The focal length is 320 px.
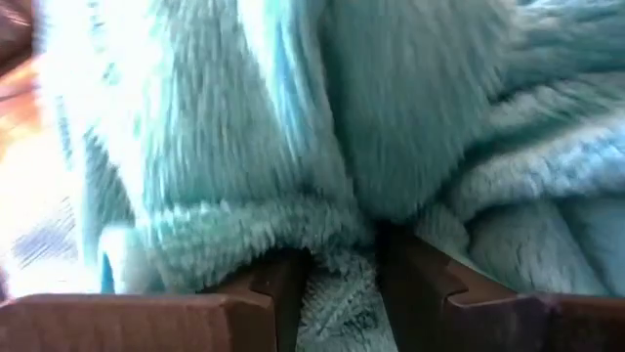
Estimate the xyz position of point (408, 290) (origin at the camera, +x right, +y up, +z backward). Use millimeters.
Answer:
(22, -27, -75)

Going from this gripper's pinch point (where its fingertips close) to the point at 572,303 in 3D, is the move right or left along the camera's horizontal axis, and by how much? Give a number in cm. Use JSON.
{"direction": "right", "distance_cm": 1.9}

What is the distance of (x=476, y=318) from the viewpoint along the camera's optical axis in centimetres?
5.0

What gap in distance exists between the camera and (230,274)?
0.07m

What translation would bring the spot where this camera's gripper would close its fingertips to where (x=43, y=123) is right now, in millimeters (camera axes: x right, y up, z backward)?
(-155, 49, -57)

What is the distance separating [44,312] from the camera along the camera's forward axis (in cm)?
3.4

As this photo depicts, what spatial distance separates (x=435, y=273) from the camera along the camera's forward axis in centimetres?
6.7

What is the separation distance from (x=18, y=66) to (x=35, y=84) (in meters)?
0.01

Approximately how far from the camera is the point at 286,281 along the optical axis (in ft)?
0.22

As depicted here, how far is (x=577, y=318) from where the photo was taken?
35 mm

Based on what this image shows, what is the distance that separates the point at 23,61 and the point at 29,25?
1.8 centimetres

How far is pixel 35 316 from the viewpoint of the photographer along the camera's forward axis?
0.03 m

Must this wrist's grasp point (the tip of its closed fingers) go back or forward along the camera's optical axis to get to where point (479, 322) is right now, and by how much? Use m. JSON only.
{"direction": "back", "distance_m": 0.060}

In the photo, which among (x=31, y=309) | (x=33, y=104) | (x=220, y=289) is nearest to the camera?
(x=31, y=309)

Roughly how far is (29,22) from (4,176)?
0.08m

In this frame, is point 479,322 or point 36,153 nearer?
point 479,322

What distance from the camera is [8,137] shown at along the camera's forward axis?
6.64 inches

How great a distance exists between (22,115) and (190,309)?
0.655 ft

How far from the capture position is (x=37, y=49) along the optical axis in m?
0.16

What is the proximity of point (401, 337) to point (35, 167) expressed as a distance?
200mm

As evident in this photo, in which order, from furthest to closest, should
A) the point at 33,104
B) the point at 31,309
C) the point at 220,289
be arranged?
1. the point at 33,104
2. the point at 220,289
3. the point at 31,309

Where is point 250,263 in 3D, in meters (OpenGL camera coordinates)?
(-0.014, -0.019, -0.071)

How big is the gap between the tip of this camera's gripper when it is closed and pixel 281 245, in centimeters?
3.9

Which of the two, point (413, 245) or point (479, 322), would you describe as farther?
point (413, 245)

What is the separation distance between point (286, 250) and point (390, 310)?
36 millimetres

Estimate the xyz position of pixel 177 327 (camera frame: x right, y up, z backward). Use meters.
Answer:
(-0.015, -0.016, -0.035)
